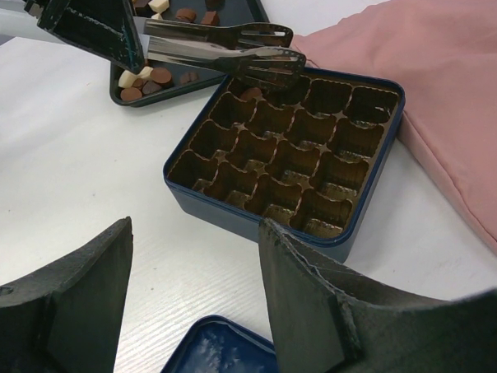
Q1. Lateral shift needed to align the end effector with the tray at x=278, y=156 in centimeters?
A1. Right by 8.0 cm.

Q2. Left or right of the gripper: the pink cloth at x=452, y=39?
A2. Right.

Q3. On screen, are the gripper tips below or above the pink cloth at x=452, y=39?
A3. Below.

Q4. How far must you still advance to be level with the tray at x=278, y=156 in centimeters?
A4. 16.1 cm.

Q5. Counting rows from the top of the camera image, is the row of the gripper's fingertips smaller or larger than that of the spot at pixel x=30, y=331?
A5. Smaller.

